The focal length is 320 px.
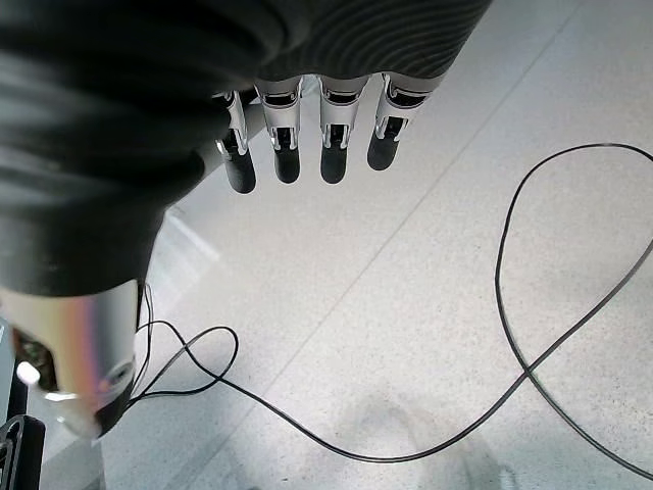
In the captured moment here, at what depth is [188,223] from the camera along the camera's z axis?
1.013 metres

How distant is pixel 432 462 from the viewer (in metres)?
0.392

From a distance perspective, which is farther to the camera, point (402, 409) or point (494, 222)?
point (494, 222)

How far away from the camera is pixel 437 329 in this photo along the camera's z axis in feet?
1.646

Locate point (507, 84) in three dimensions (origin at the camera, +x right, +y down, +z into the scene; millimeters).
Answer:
(464, -410, 751)

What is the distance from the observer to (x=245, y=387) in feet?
1.869

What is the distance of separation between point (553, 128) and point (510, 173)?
13.3cm

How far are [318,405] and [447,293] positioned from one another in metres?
0.275

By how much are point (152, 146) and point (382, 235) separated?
621 millimetres

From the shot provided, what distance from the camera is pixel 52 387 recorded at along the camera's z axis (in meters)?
0.072

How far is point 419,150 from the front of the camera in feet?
2.446

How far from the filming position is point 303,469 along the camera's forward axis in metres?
0.440

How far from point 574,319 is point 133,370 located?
54.0 centimetres

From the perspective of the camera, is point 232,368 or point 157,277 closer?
point 232,368

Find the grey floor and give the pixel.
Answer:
[429, 307]

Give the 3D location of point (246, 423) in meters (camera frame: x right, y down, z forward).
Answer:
(-0.103, 0.266, 0.520)

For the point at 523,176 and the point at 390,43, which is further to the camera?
the point at 523,176

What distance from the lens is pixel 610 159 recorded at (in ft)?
1.771
